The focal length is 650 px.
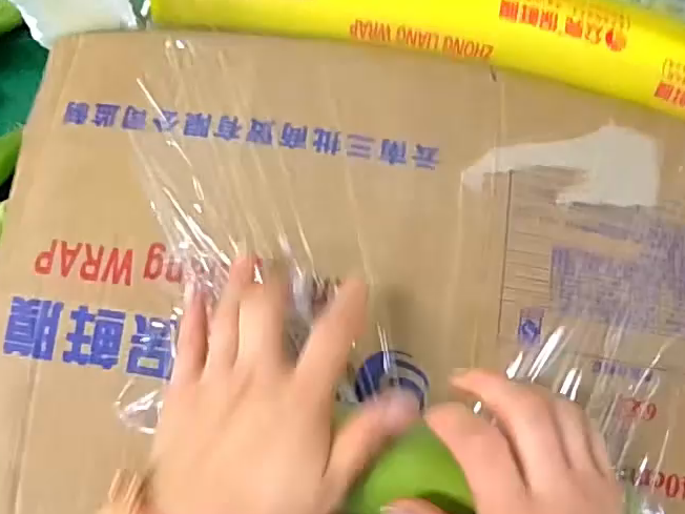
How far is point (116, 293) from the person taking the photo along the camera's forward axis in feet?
1.16

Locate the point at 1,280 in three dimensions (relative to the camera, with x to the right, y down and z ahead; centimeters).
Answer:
(-20.0, 0.6, 34.7)

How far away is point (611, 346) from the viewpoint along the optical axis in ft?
1.21

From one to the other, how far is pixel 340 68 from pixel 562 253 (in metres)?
0.18

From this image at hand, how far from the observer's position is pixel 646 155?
1.318 feet

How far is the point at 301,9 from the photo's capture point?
1.444ft

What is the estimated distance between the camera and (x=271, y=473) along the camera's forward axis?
0.25 metres

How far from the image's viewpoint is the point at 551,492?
242mm

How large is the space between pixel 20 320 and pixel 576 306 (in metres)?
0.33

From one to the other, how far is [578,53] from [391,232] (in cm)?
20.6

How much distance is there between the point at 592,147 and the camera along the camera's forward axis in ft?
1.32

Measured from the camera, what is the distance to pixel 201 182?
14.79 inches

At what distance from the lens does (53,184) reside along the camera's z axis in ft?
1.21

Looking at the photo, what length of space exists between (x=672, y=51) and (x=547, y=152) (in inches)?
6.01

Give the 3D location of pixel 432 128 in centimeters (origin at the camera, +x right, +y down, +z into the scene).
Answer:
(5.5, -8.1, 39.6)

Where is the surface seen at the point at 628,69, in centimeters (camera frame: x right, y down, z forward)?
(20.7, -14.6, 43.2)
